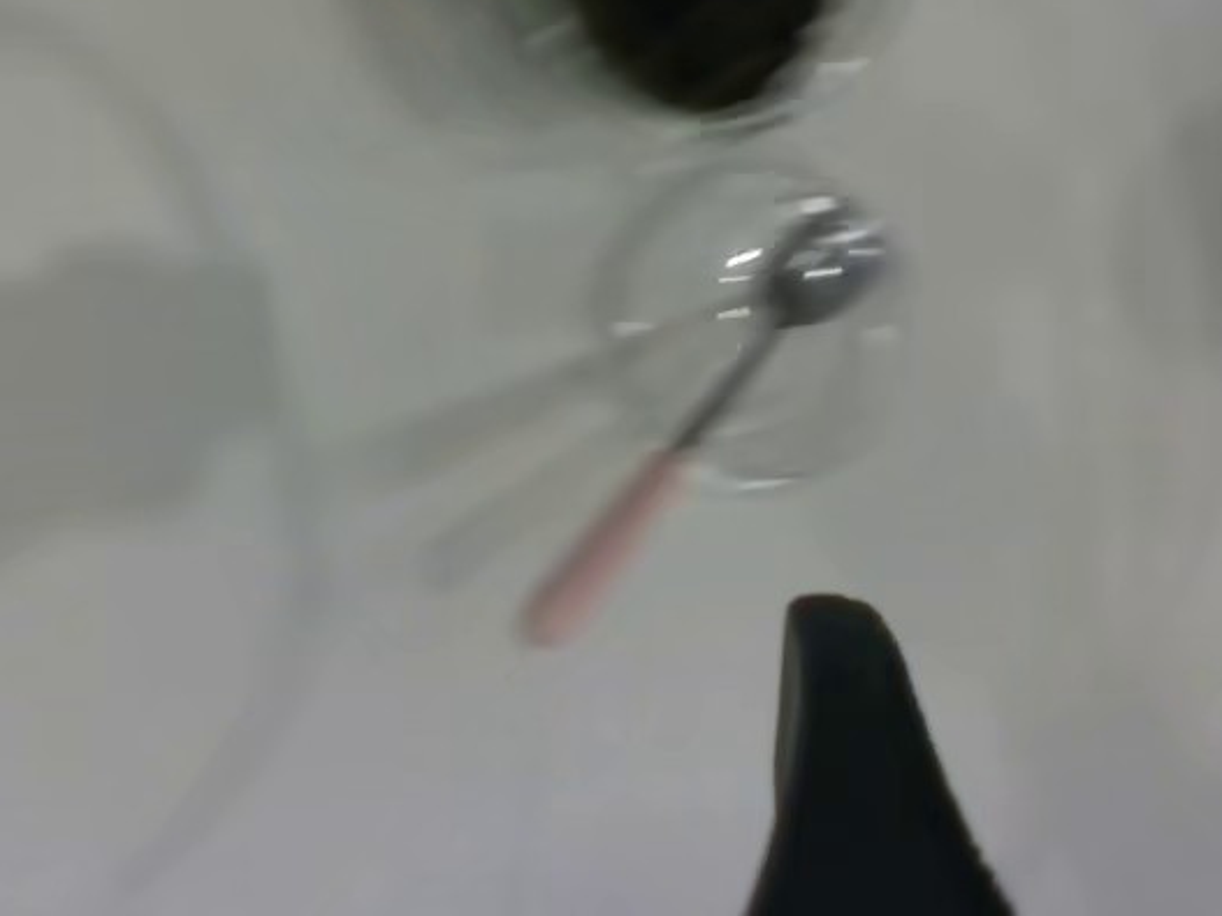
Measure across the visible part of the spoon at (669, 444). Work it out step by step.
True size ≈ 14.4 cm
Endpoints: (525, 620), (860, 214)
Apparent size = √((860 − 525)² + (620 − 214)²) = 526 px
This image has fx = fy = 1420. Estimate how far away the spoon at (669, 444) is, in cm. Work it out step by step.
Distance from the camera = focal length × true size / apparent size = 1420 × 14.4 / 526 = 38.9 cm
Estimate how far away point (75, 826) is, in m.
0.328
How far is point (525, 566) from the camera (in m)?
0.367
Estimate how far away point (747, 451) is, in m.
0.389
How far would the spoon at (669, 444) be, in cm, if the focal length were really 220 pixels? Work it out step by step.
Distance from the camera = focal length × true size / apparent size = 220 × 14.4 / 526 = 6.0 cm
